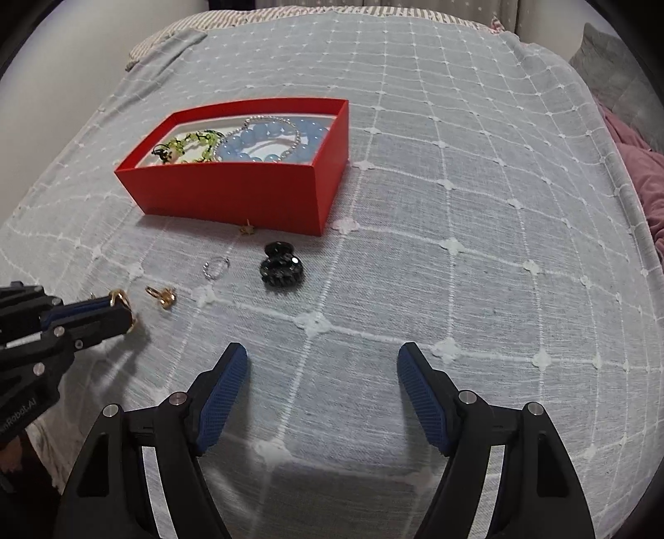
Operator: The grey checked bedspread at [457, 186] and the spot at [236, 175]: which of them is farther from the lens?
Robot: the grey checked bedspread at [457, 186]
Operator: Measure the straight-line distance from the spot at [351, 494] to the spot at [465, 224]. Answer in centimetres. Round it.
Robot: about 19 cm
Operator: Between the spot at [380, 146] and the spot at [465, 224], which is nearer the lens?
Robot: the spot at [465, 224]
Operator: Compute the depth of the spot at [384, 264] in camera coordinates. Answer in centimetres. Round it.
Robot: about 15 cm
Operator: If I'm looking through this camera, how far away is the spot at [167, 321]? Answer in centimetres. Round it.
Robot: about 14 cm
